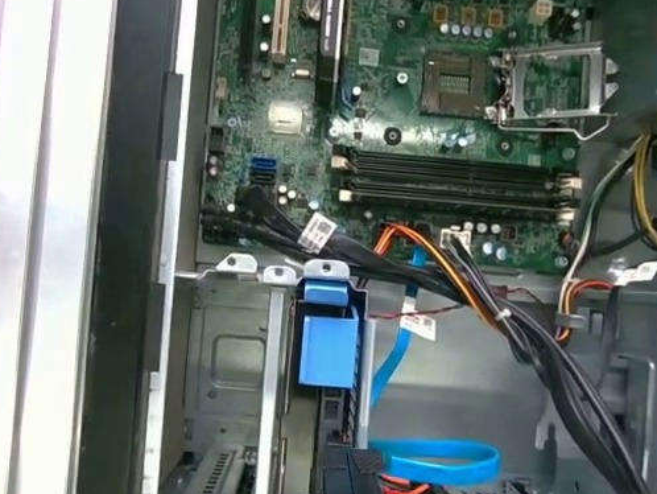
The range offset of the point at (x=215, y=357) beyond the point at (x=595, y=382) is 7 centimeters.
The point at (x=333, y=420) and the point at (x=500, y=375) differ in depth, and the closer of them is the point at (x=333, y=420).
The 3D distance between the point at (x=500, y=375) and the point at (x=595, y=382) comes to 9 centimeters.
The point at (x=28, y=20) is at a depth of 19 centimeters.
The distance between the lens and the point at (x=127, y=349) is 18 centimeters.
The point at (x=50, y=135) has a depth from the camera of 18 centimeters.
